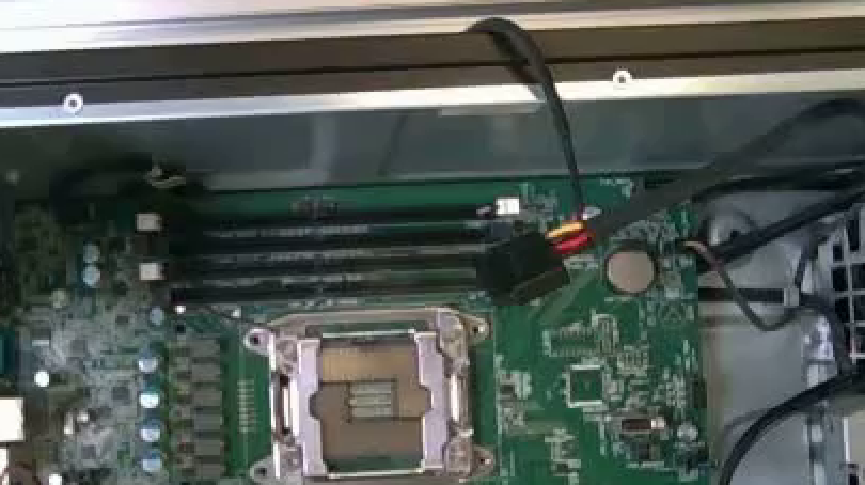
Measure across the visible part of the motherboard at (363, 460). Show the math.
True size ≈ 28.5 cm
Edges: (35, 473), (705, 447)
Apparent size = √((705 − 35)² + (473 − 447)²) = 671 px
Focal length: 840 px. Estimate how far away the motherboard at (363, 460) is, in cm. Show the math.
Distance = focal length × true size ÷ apparent size = 840 × 28.5 ÷ 671 = 35.7 cm
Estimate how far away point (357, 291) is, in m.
0.359
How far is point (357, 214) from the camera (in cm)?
35.9
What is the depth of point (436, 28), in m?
0.383
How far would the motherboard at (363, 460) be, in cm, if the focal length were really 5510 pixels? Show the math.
Distance = focal length × true size ÷ apparent size = 5510 × 28.5 ÷ 671 = 234.0 cm
